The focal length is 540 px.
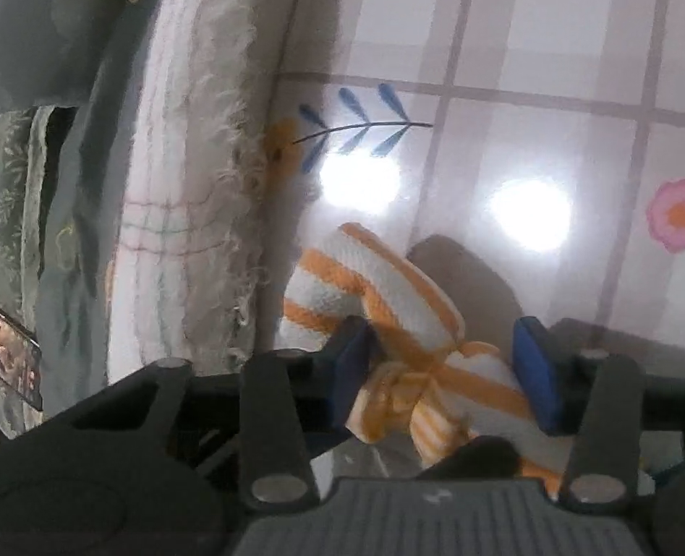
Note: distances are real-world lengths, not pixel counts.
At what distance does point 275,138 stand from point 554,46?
0.410 ft

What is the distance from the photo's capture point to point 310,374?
10.0 cm

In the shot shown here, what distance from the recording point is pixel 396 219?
17.8 cm

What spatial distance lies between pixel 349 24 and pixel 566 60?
9.2cm

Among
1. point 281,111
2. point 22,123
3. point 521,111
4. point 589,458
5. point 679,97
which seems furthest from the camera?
point 22,123

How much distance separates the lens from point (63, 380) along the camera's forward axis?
427 mm

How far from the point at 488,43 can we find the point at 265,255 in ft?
0.409

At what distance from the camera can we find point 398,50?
176mm

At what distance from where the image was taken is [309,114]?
20.7 cm

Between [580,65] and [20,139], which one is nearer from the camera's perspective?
[580,65]

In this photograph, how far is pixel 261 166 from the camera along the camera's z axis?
222 mm

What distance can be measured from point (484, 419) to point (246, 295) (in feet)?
0.440

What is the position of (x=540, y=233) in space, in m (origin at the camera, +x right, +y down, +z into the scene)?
(0.055, -0.012, 0.142)

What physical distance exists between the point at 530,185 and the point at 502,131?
0.019 meters

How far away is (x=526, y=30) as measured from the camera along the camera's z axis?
5.58 inches

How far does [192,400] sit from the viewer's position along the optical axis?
8.7 cm

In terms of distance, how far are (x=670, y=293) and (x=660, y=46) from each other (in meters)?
0.066

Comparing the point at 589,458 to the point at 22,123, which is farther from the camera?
the point at 22,123

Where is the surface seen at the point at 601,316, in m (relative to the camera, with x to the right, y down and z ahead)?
(0.067, 0.011, 0.130)

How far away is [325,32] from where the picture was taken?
7.90 inches

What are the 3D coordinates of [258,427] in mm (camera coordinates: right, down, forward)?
(-13, 22, 76)

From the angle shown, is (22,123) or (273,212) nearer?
(273,212)

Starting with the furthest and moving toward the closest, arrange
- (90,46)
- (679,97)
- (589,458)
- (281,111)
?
(90,46) → (281,111) → (679,97) → (589,458)
